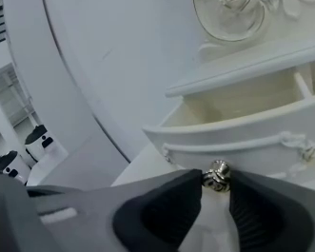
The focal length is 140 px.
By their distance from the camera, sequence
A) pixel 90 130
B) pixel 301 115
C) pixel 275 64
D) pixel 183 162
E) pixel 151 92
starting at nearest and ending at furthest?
1. pixel 301 115
2. pixel 275 64
3. pixel 183 162
4. pixel 151 92
5. pixel 90 130

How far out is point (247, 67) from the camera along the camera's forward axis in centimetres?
10.0

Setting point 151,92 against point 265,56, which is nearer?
point 265,56

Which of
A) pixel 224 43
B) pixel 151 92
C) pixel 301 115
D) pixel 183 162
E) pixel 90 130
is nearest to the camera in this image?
pixel 301 115

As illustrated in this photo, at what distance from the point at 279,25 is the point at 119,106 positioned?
0.633m

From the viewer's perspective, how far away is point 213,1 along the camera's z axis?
0.173 m

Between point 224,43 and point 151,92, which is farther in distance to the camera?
point 151,92

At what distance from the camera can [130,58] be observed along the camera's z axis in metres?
0.438

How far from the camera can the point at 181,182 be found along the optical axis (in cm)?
9.2

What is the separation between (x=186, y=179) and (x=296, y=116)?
0.083 meters

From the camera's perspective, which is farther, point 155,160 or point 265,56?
point 155,160

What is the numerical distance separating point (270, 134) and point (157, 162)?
0.199m

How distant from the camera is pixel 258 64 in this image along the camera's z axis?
93 millimetres

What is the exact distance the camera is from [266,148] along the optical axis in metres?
0.079

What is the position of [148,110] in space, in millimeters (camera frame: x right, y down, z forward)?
(-31, -54, 534)

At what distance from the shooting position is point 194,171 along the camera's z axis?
0.350 ft

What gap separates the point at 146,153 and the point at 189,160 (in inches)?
6.85

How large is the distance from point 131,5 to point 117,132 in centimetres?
64.6

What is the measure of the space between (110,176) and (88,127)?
33.2 cm

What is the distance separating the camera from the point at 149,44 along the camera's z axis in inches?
14.18

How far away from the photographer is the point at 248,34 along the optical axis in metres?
0.167

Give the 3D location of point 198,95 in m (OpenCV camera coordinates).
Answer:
(0.048, -0.037, 0.168)

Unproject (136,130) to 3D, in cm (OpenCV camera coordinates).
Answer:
(-9.5, 2.2, 69.4)
